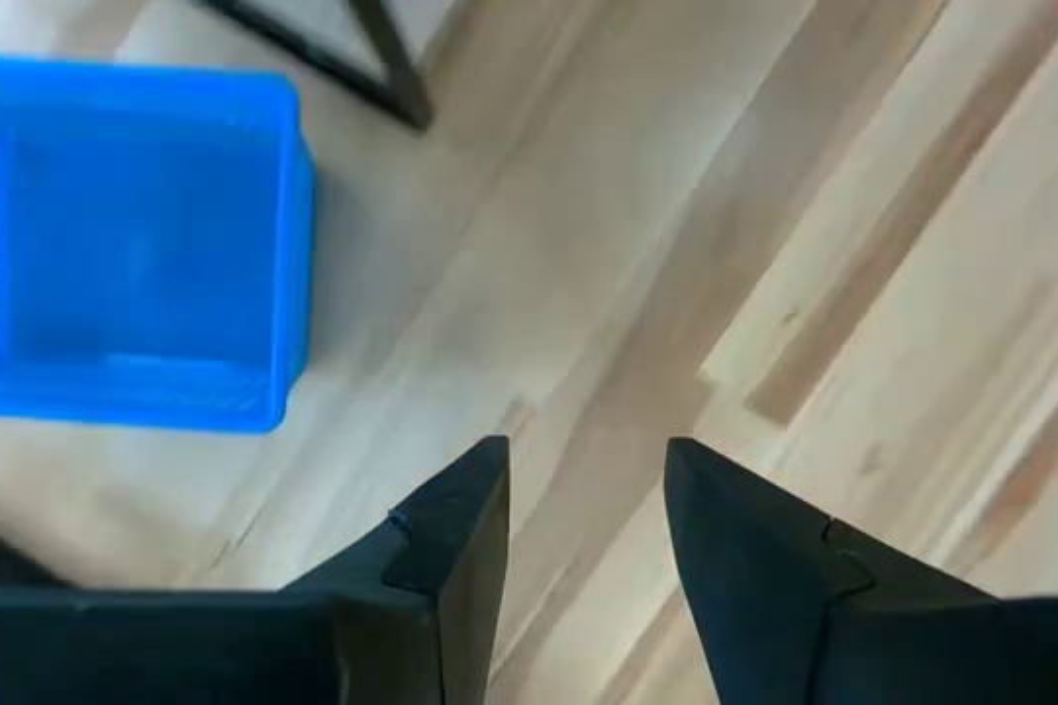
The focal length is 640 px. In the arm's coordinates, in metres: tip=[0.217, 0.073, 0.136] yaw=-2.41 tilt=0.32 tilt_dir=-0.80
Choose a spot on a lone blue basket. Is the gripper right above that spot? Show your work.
Lone blue basket: pixel (106, 247)
Spot straight below the gripper: (571, 391)
Offset right in the picture ~ -0.190 m
Offset up in the picture ~ 0.061 m
Picture right, in the arm's axes = (cos(yaw), sin(yaw)) = (cos(-2.41), sin(-2.41)) = (-0.744, -0.668)
Picture up, in the arm's axes = (-sin(yaw), cos(yaw)) = (0.668, -0.744)
Move = offset right * picture right + offset up * picture up = -0.190 * (-0.744, -0.668) + 0.061 * (0.668, -0.744) = (0.182, 0.082) m
Target = tip + move = (0.217, 0.073) + (0.182, 0.082) = (0.399, 0.155) m
Distance to move = sqrt(0.182**2 + 0.082**2) = 0.200 m
Lined up (within 0.02 m)? 0.200 >= 0.02, so no
